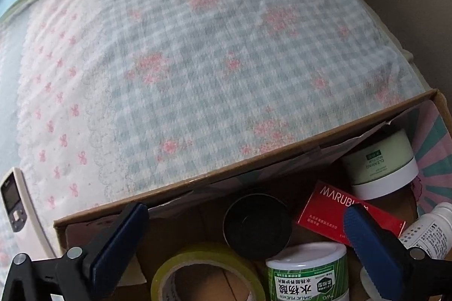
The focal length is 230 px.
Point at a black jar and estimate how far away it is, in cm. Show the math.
Pixel: (257, 226)
Edge pixels: (222, 227), (292, 227)
Span in pixels = 292 - 222 = 70 px
Physical span ≈ 5.3 cm
Depth = focal length × physical span / span in pixels = 230 × 5.3 / 70 = 17.4 cm
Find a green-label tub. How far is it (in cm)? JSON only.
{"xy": [307, 284], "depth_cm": 13.8}
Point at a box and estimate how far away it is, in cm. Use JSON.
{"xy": [285, 152], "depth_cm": 12.9}
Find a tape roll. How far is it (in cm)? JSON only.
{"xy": [209, 294], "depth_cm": 18.5}
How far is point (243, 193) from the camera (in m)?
0.21
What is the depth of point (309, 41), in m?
0.26
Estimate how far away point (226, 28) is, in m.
0.26
